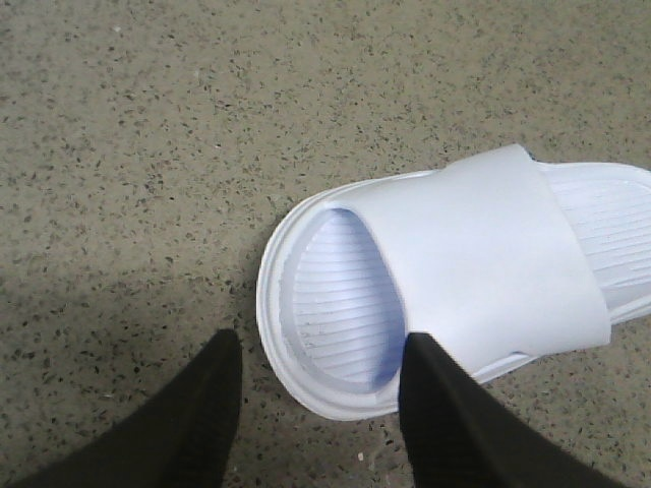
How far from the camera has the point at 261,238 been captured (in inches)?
8.90

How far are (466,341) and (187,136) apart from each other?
0.501ft

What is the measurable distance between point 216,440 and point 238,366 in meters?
0.018

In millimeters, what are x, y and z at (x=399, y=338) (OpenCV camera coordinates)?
(28, 44, 192)

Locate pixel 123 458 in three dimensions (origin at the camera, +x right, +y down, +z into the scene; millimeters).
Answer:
(-26, 30, 65)

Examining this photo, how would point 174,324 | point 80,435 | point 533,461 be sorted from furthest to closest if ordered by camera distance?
1. point 174,324
2. point 80,435
3. point 533,461

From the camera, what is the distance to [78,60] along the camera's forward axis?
236mm

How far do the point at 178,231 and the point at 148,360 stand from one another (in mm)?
55

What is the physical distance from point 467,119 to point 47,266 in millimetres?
228

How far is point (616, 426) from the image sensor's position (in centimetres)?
23.9

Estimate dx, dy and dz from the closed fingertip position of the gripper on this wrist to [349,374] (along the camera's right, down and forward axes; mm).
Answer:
(9, 23, 70)

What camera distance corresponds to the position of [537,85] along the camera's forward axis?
0.325 m

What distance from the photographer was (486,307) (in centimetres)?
18.8

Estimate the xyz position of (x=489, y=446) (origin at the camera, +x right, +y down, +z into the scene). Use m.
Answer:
(0.023, 0.032, 0.072)

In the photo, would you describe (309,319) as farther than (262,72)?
No

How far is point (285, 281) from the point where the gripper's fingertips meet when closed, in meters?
0.074

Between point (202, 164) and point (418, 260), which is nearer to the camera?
point (418, 260)

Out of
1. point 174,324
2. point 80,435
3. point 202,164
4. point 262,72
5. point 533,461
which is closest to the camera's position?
point 533,461

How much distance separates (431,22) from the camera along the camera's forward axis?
32.0 cm

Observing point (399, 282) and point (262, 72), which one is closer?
point (399, 282)

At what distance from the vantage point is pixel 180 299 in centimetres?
20.5

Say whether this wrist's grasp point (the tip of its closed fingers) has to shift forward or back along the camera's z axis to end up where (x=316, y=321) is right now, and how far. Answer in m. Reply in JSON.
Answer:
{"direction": "forward", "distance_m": 0.077}

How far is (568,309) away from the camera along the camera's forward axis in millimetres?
192

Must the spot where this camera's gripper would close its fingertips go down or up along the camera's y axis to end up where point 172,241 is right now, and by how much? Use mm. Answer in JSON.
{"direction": "up", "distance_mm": 26}

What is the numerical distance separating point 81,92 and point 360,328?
0.164 m

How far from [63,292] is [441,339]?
144mm

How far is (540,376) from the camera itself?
23.8 cm
